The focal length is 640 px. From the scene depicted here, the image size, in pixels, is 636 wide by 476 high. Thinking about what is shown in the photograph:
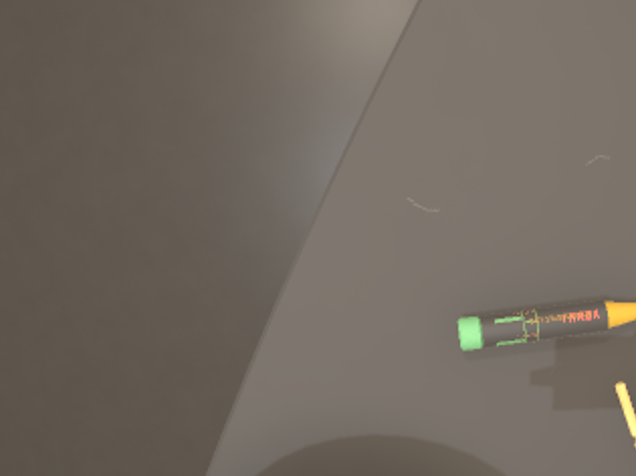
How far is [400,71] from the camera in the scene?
0.262 metres

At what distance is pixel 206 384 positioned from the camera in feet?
4.152

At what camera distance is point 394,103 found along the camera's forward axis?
0.265 m

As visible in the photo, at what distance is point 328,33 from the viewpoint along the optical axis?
113.4 centimetres

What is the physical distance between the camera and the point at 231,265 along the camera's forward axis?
1222 millimetres

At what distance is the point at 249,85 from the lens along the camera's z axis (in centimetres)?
117.2

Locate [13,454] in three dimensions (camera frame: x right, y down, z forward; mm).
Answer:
(-767, 505, 1390)

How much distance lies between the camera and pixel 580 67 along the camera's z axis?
0.248 metres

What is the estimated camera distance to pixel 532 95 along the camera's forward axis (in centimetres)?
25.4
